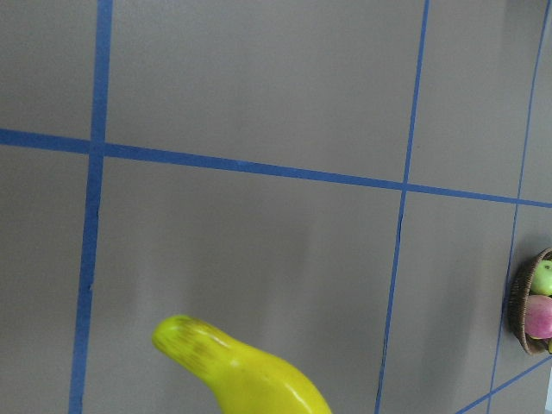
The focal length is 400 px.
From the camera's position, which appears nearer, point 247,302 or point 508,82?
point 247,302

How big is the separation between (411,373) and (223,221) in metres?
0.423

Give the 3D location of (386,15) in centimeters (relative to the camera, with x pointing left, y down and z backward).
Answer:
(-13.1, -22.9, -47.3)

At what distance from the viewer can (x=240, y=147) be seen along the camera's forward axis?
1.199 ft

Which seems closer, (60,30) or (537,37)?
(60,30)

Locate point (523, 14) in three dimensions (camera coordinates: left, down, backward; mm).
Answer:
(-439, -346, -706)

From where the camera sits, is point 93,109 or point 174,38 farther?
point 174,38

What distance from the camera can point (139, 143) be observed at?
307 millimetres

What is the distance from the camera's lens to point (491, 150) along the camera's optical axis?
0.688 m

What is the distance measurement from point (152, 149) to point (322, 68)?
204 mm

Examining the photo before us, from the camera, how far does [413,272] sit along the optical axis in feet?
1.892

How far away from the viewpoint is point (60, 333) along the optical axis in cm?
28.7

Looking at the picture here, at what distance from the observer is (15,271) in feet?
0.870

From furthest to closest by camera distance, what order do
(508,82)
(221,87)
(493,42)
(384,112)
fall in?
(508,82)
(493,42)
(384,112)
(221,87)

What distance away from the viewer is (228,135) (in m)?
0.357

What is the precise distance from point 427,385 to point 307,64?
533mm

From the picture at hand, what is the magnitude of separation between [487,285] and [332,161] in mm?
487

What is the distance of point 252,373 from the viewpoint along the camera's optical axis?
0.243m

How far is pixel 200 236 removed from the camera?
0.350 metres

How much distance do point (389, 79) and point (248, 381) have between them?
0.393m

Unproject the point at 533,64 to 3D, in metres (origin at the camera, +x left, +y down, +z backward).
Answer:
(-0.491, -0.276, -0.759)

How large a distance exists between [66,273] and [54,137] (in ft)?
0.315

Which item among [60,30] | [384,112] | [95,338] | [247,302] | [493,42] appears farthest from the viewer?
[493,42]
